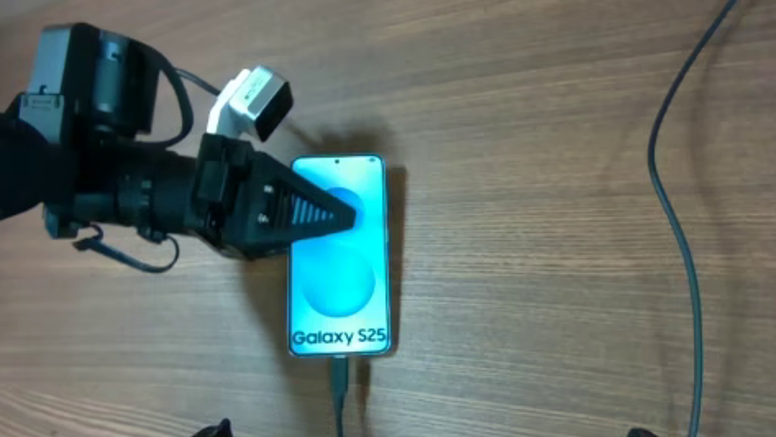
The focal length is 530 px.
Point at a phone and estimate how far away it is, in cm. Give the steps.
Location: (338, 294)
Edge pixels: (334, 157), (340, 354)
Size in the image = √((340 - 334)² + (354 - 157)²) = 197 px
Actual size ≈ 14.3 cm
Distance from the camera = focal length × actual size / size in the image = 530 × 14.3 / 197 = 38.5 cm
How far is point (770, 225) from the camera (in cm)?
29.3
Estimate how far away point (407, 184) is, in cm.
40.0
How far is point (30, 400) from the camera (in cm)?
51.1
